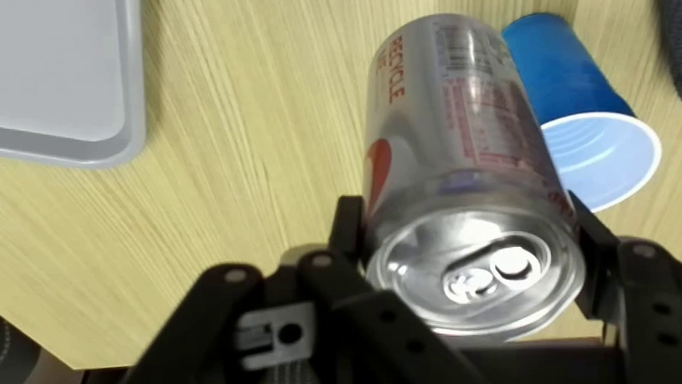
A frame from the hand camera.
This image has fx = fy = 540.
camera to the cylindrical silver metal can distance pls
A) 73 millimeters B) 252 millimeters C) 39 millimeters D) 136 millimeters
D
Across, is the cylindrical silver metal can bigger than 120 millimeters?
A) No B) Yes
A
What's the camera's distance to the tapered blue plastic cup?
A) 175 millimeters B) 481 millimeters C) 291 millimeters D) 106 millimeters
C
